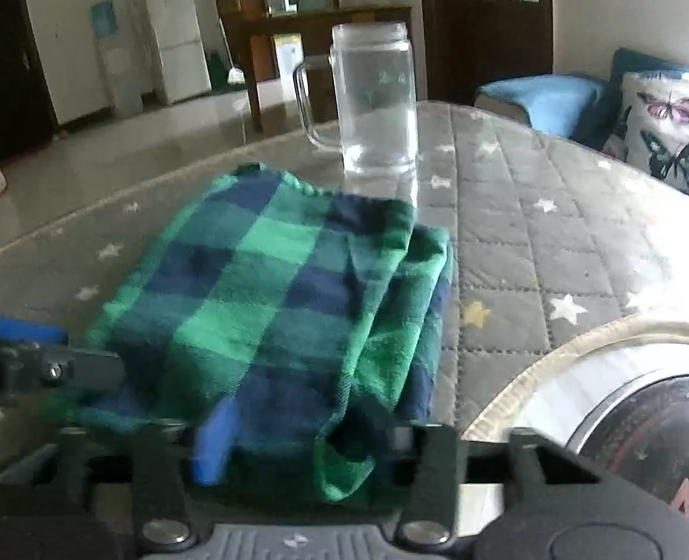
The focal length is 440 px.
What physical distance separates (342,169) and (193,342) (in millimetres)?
291

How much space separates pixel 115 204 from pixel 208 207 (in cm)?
22.6

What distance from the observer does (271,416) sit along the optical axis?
0.537 feet

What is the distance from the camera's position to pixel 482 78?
7.752ft

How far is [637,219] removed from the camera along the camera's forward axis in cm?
33.4

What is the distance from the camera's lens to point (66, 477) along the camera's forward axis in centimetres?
6.1

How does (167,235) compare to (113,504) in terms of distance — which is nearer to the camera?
(113,504)

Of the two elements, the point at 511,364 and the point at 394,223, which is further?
the point at 394,223

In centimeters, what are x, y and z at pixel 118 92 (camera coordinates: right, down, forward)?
(-234.3, -203.7, 397.7)

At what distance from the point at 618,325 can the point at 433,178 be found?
228mm

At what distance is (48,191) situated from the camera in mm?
2600

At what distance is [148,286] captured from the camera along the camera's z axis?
0.774ft

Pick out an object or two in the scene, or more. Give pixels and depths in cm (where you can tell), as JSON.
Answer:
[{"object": "grey quilted star table cover", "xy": [563, 240], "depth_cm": 31.1}, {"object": "round black appliance", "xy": [682, 449]}, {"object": "clear glass mug", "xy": [376, 103]}]

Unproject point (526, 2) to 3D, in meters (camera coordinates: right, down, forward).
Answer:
(1.006, -1.467, 1.873)

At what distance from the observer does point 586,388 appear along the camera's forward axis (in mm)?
206

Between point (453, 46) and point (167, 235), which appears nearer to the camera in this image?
point (167, 235)

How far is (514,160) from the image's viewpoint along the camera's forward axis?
17.36 inches

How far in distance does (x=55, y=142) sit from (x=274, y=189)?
4808 millimetres
